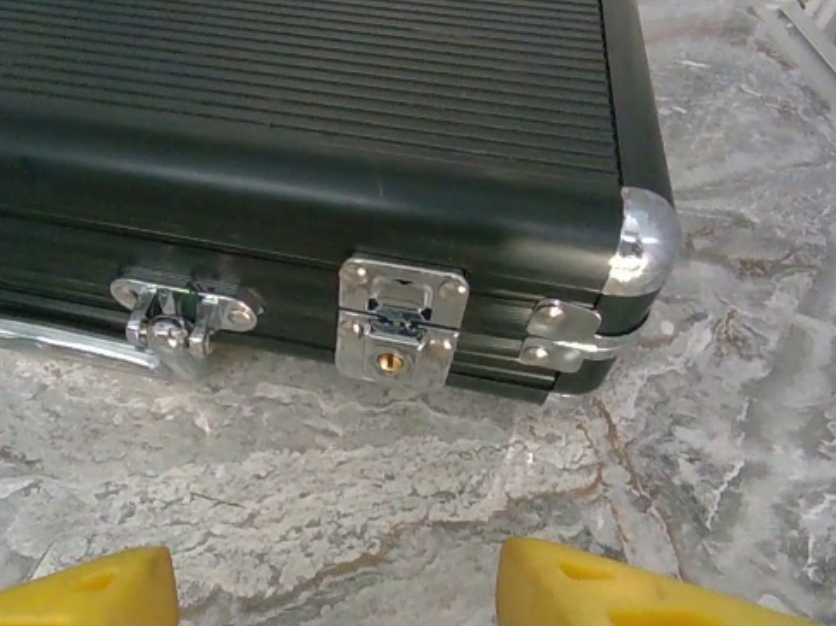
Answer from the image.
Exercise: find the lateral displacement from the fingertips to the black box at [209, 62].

left 1.2 inches

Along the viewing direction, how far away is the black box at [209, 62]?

6.3 inches

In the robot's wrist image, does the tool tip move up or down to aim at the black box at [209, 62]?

up

